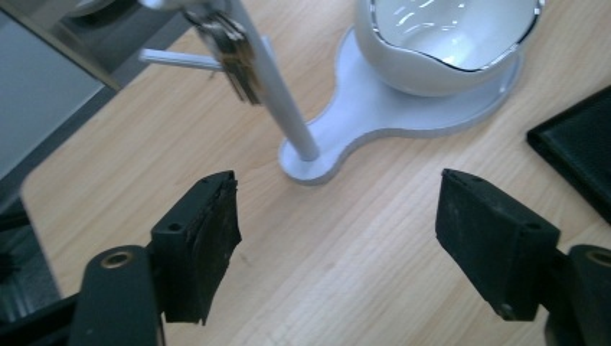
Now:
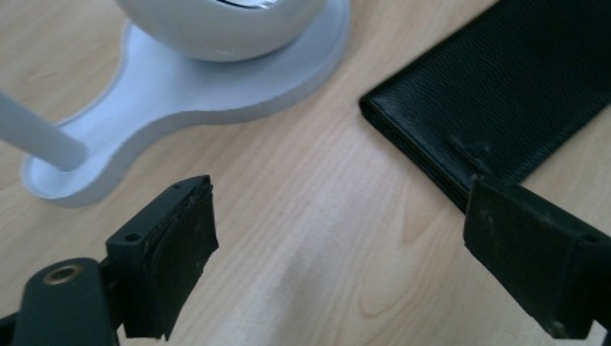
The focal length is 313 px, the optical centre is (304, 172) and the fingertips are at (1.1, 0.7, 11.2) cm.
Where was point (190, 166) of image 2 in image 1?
[389, 166]
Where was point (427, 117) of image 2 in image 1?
[591, 152]
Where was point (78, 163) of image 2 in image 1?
[315, 157]
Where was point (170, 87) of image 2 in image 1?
[374, 108]
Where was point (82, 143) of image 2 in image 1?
[316, 142]
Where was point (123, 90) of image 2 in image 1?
[340, 106]
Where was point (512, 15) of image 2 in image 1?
out of view
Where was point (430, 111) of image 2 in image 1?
[593, 147]
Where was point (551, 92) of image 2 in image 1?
out of view
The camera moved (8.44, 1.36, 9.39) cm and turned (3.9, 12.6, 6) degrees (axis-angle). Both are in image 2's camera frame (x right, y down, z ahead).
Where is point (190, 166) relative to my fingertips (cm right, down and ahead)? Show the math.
Same point in image 1: (389, 166)
Lens distortion: small
Without the rotation = (389, 166) rotated by (-3.9, -12.6, -6) degrees = (318, 182)
Disparity in x = 318 − 190 = 128 px
Pixels from centre = 318 − 304 = 14 px
Depth = (focal length × move right − pixels from centre × move ahead) ÷ disparity = (313 × 8.44 − 14 × 9.39) ÷ 128 = (2641.72 − 131.46) ÷ 128 = 2510.26 ÷ 128 = 19.6 cm
Right of the camera = (x − centre x) × depth ÷ focal length = (190 − 304) × 19.6 ÷ 313 = -7.1 cm
Down from the camera = (y − centre y) × depth ÷ focal length = (166 − 172) × 19.6 ÷ 313 = -0.4 cm
From the fingertips = (right, down, depth) − fingertips = (-7.1, -0.4, 19.6) − (1.1, 0.7, 11.2) = (-8.2, -1.1, 8.4) cm
If I closed now, would that point be between the fingertips? no
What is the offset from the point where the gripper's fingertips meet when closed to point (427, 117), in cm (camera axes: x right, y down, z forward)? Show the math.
Same point in image 1: (591, 152)
Lens distortion: small
Without the rotation = (591, 152) rotated by (-3.9, -12.6, -6) degrees = (481, 153)
Disparity in x = 481 − 427 = 54 px
Pixels from centre = 481 − 304 = 177 px
Depth = (focal length × move right − pixels from centre × move ahead) ÷ disparity = (313 × 8.44 − 177 × 9.39) ÷ 54 = (2641.72 − 1662.03) ÷ 54 = 979.69 ÷ 54 = 18.1 cm
Right of the camera = (x − centre x) × depth ÷ focal length = (427 − 304) × 18.1 ÷ 313 = 7.1 cm
Down from the camera = (y − centre y) × depth ÷ focal length = (117 − 172) × 18.1 ÷ 313 = -3.2 cm
From the fingertips = (right, down, depth) − fingertips = (7.1, -3.2, 18.1) − (1.1, 0.7, 11.2) = (6.0, -3.9, 6.9) cm
If I closed now, would that point be between the fingertips? no
